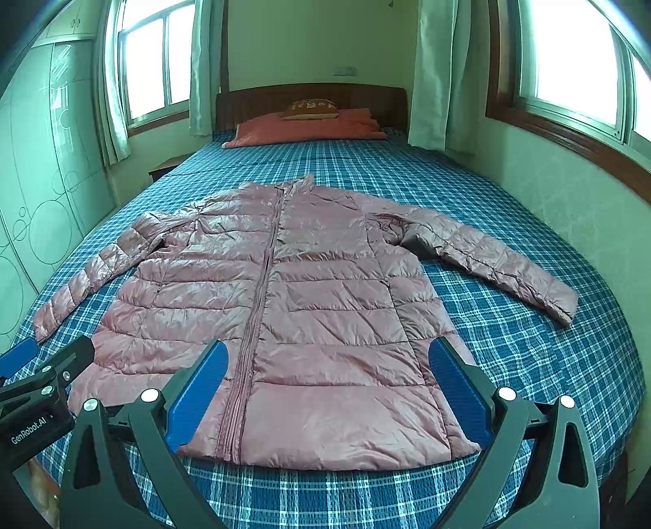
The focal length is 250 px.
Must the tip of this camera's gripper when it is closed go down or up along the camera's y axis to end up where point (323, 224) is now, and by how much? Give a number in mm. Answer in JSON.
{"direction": "up", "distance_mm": 126}

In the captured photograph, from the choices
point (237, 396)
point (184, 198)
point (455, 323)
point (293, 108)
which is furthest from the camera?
point (293, 108)

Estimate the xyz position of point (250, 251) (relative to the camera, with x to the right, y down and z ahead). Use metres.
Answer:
(-0.125, -0.035, 0.379)

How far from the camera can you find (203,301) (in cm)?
29.4

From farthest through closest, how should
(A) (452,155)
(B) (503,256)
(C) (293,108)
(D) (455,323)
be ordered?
(C) (293,108) > (A) (452,155) > (B) (503,256) > (D) (455,323)

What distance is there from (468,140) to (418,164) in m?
0.29

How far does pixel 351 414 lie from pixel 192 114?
1936 millimetres

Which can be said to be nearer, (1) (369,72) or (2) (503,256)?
(2) (503,256)

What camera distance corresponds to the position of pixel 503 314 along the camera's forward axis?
0.29 meters

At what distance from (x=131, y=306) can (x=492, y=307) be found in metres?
0.52

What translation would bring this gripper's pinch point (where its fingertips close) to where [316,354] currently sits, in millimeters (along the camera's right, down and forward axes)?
(-15, 45, 111)

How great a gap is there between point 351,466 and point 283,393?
8.8 cm

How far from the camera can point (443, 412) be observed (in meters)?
0.18

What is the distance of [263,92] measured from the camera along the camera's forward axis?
1.38m

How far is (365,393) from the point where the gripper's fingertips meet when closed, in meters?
0.11

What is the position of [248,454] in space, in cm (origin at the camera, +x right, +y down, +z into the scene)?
(-6.4, 14.2, 15.0)

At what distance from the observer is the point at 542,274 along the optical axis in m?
0.32

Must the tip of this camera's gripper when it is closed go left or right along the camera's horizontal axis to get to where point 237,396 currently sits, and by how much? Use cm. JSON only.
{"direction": "left", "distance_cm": 8.5}

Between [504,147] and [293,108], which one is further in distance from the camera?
[293,108]

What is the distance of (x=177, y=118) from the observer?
4.631 feet

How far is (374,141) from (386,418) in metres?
1.34

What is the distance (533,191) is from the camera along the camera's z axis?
59.0 cm

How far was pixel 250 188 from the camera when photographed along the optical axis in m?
0.56

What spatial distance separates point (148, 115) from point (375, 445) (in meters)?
2.48

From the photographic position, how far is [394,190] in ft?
2.04

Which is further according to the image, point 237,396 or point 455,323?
point 455,323

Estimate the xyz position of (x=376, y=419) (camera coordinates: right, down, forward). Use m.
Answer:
(0.039, 0.122, 0.182)
